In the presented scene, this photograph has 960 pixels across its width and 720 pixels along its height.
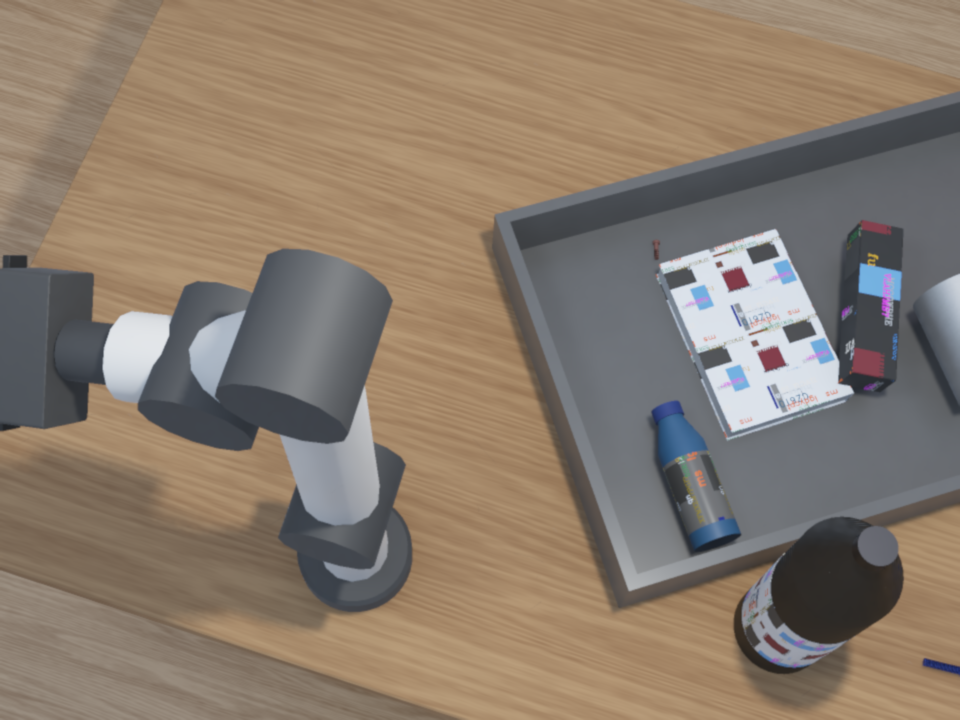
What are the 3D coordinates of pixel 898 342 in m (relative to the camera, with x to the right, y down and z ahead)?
(0.433, -0.018, 1.380)

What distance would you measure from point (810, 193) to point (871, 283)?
0.156 meters

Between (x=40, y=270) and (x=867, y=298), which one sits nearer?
(x=40, y=270)

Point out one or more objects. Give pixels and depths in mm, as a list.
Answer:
- book [752,334]: 1352 mm
- bottle [819,595]: 1031 mm

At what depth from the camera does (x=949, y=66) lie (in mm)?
2343

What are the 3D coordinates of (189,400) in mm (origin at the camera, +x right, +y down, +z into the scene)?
(-188, 26, 864)

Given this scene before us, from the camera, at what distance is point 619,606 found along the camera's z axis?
126.5 cm

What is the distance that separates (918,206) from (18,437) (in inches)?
38.14

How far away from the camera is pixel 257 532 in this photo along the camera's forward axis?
50.78 inches

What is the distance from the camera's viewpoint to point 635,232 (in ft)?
4.661

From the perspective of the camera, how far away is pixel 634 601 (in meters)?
1.263

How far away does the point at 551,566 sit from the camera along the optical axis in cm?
128.5

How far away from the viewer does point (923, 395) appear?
1.359 metres

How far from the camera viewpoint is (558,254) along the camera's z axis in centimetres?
140.8

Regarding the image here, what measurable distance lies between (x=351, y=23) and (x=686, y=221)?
444 mm

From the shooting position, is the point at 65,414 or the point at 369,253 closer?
the point at 65,414

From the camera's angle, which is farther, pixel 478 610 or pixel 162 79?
pixel 162 79

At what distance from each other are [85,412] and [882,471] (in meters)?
0.776
